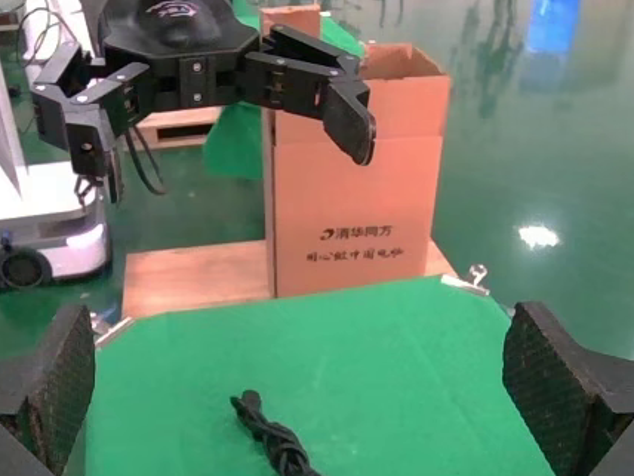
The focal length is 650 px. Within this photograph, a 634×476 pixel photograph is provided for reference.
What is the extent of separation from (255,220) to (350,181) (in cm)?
117.0

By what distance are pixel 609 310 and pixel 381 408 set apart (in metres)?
1.631

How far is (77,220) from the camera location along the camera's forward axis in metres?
2.308

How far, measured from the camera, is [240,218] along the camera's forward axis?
2.731 metres

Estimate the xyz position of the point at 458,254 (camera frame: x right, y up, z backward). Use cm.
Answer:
(52.4, -6.6, -248.3)

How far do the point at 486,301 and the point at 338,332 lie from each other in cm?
23.9

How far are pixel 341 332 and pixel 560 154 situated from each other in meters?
2.610

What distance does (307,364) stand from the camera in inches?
33.94

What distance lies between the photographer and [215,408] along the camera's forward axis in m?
0.783

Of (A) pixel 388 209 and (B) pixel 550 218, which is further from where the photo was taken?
(B) pixel 550 218

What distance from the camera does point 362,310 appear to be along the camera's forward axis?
0.968m

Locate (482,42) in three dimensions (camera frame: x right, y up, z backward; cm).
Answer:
(116.5, 138.8, -486.2)

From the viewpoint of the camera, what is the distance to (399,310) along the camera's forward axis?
0.969 meters

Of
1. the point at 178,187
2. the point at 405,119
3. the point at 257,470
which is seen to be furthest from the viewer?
the point at 178,187

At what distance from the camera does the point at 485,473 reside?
2.314 feet

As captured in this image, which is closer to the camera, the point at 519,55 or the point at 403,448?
the point at 403,448

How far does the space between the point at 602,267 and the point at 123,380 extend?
79.15 inches

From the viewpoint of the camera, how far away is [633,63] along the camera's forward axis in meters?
4.413

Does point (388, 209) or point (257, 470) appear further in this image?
point (388, 209)

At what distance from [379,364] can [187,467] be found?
0.969 ft

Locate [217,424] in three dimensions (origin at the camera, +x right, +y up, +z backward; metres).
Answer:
(-0.122, -0.226, -0.760)

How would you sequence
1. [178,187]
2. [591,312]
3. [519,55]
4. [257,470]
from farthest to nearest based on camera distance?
[519,55], [178,187], [591,312], [257,470]

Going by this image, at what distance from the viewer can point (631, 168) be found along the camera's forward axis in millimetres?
3081
